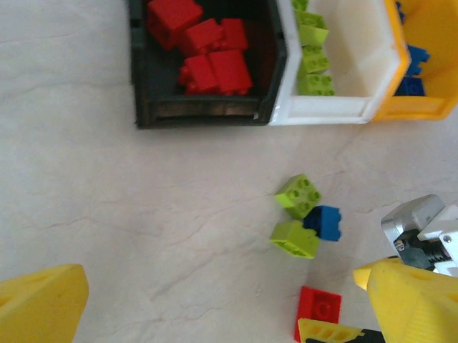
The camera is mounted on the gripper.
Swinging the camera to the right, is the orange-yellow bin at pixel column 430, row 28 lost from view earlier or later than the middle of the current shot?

later

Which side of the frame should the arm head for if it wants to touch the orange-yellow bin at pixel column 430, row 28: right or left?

right

